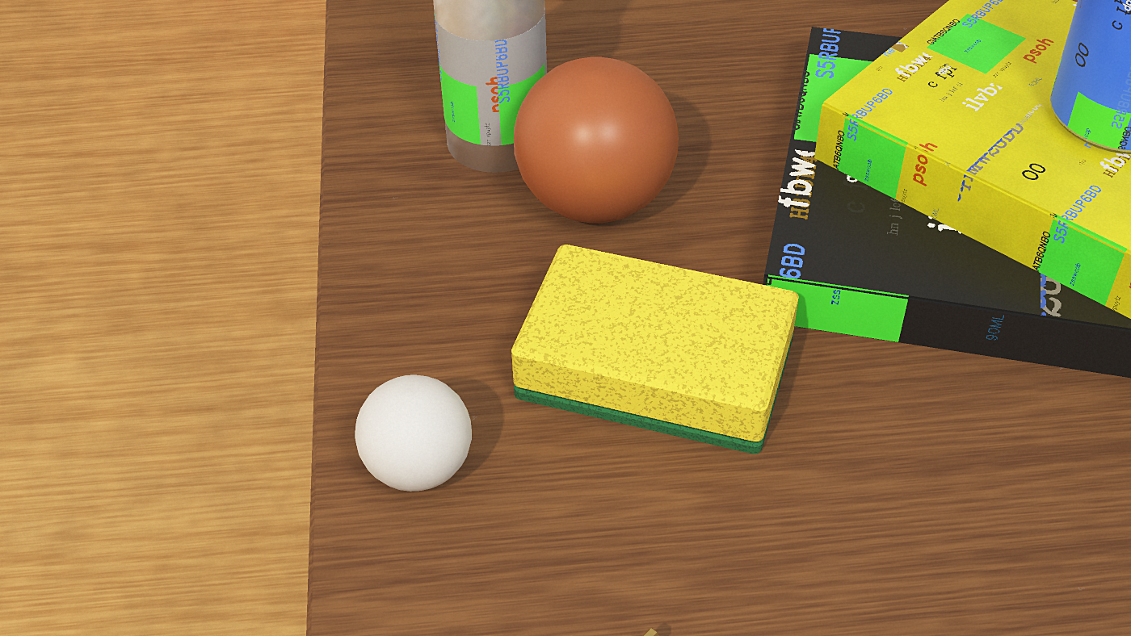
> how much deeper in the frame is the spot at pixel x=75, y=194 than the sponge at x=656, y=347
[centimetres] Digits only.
134.6
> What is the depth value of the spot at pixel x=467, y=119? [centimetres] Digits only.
59.1
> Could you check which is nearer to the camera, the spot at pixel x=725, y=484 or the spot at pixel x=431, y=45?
spot at pixel x=725, y=484
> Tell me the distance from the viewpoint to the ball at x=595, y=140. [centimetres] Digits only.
53.7
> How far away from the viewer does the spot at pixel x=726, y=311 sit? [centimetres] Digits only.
51.1
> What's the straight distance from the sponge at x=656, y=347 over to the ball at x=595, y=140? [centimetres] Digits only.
8.9
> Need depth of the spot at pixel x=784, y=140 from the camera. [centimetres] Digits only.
62.0
